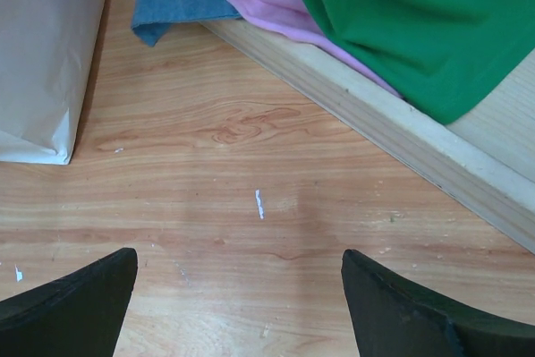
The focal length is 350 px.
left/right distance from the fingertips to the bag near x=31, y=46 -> left: 6.8 in
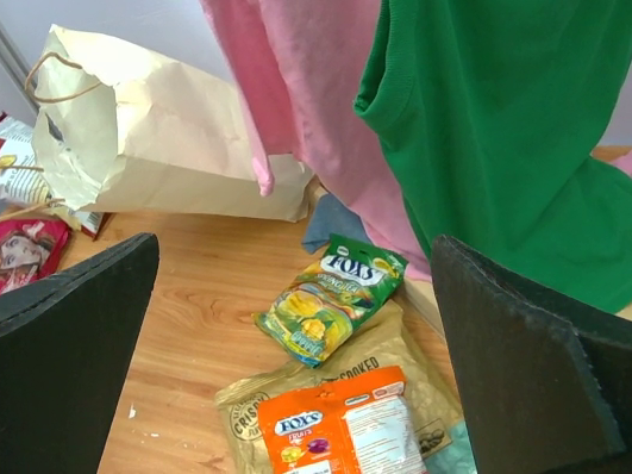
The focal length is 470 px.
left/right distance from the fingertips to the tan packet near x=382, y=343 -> right: 3.0 in
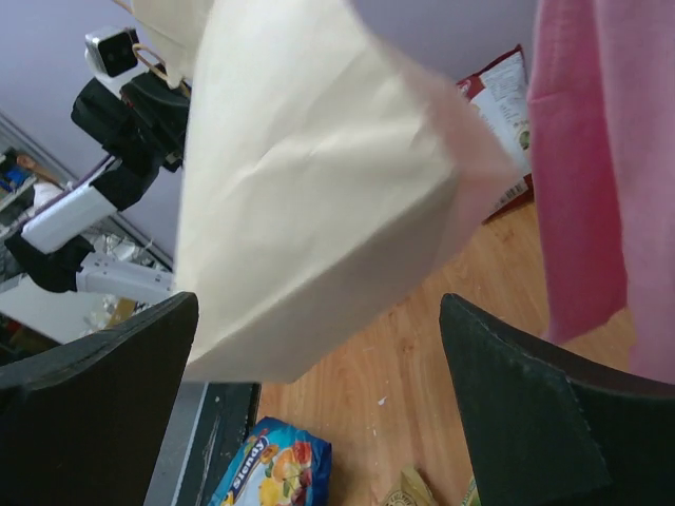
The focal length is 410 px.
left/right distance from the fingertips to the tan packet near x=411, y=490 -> right: 3.4 in
